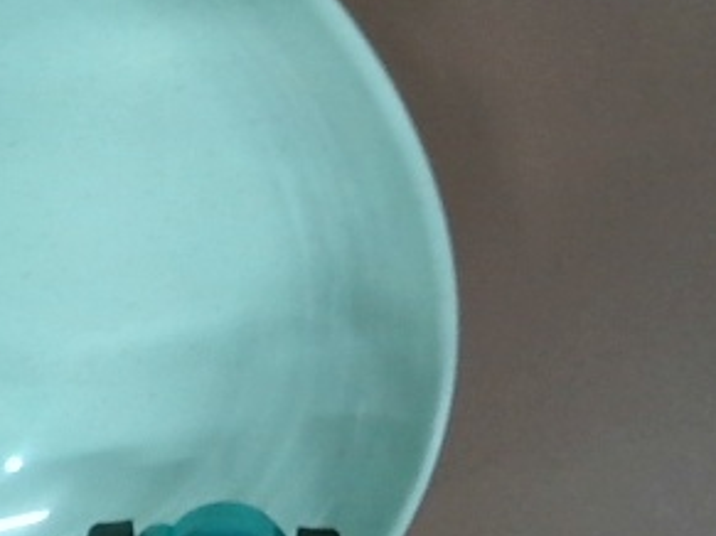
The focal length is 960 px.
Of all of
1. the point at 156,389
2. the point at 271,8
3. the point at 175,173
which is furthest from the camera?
the point at 156,389

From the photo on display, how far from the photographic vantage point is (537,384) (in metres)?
0.194

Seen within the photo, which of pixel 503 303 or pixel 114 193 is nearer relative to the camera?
pixel 114 193

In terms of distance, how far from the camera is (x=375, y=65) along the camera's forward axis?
0.126 metres

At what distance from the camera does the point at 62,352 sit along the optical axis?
16.4cm

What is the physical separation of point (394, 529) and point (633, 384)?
0.202 ft

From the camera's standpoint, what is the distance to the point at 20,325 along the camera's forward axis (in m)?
0.160

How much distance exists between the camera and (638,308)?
0.189 m

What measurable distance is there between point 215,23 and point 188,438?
0.080 metres

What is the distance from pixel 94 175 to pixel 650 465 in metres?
0.134

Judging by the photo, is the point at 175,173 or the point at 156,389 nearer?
the point at 175,173

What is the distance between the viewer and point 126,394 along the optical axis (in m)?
0.171

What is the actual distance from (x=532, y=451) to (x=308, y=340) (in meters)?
0.063

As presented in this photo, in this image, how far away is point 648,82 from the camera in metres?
0.165

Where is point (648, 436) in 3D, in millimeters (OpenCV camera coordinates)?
(61, 35, 207)

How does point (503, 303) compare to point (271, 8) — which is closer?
point (271, 8)

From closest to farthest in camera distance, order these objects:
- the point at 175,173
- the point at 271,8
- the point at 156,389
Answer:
the point at 271,8 < the point at 175,173 < the point at 156,389

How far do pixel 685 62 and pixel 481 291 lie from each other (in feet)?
0.174

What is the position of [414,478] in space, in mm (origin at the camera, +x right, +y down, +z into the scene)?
(9, 36, 164)

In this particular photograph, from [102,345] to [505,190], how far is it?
0.076 m

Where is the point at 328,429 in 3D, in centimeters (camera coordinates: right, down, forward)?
(-0.6, 2.9, 17.3)

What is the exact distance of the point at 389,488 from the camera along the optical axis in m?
0.169

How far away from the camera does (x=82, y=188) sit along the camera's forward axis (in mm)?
150
